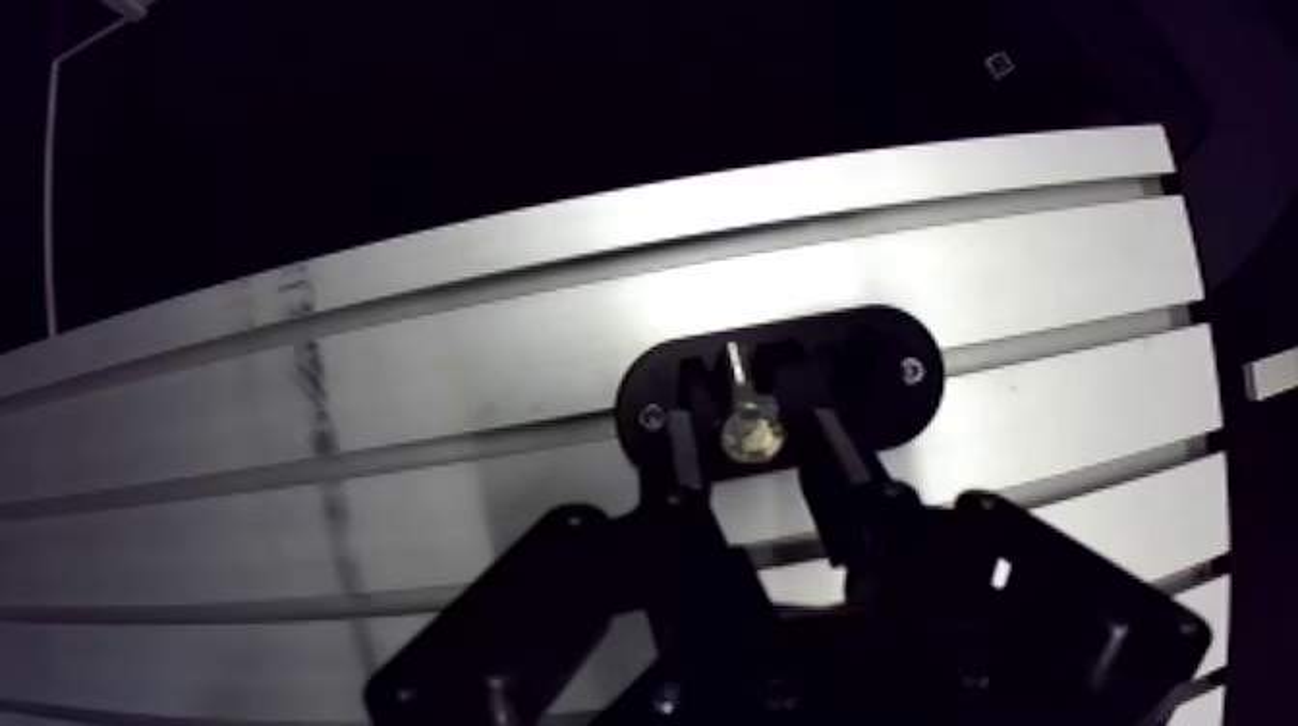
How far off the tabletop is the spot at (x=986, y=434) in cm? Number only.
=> 0.0
